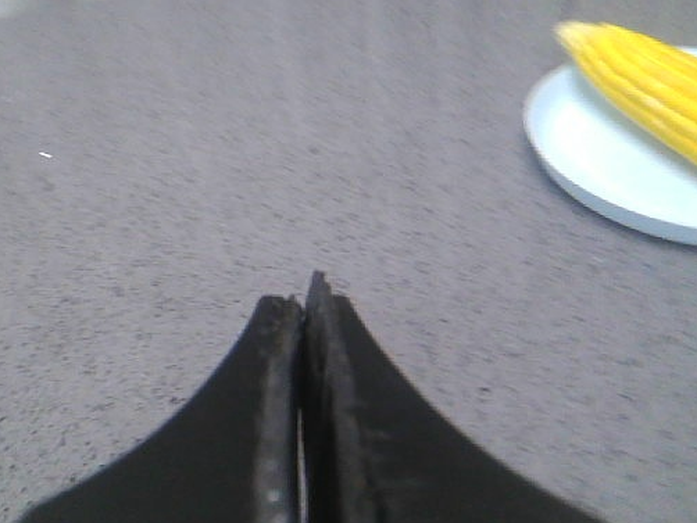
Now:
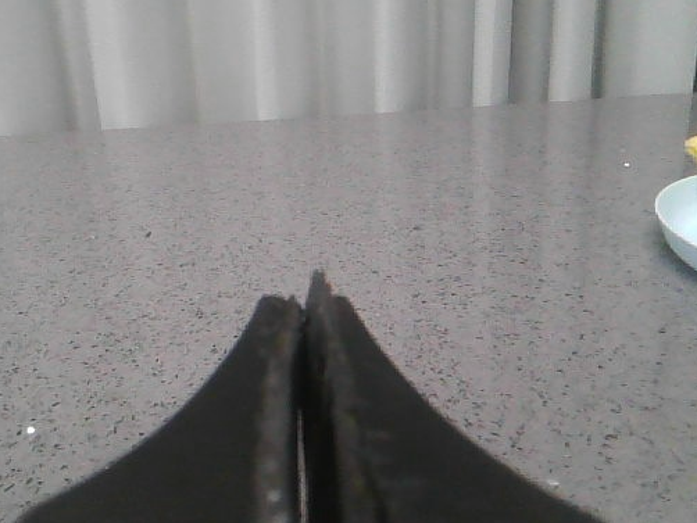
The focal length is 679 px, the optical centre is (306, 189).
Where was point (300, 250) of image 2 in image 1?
[203, 194]
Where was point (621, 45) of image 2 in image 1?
out of view
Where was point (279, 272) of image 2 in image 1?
[187, 228]
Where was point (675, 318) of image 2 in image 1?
[541, 243]
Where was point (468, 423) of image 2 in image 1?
hidden
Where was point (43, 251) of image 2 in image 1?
out of view
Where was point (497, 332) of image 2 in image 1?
[391, 281]
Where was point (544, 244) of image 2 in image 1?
[431, 161]
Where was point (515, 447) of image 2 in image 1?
hidden
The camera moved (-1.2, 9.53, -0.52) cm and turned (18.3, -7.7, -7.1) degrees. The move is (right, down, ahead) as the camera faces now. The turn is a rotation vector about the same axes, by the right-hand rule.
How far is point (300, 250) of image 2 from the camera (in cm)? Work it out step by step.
Match in image 1: (203, 194)
Lens distortion: small
With the camera's turn undone = (203, 194) rotated by (-18.3, 7.7, 7.1) degrees = (279, 410)
Disparity in y = 410 - 250 = 160 px
Pixels from centre = 410 - 189 = 221 px
Depth = (focal length * move down - pixels from centre * move ahead) / disparity = (679 * 9.53 - 221 * (-0.52)) / 160 = (6470.87 - (-114.92)) / 160 = 6585.79 / 160 = 41.2 cm
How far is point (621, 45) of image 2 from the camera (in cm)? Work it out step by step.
Match in image 1: out of view, so can't triangulate
Depth by eye ≈ 74.7 cm
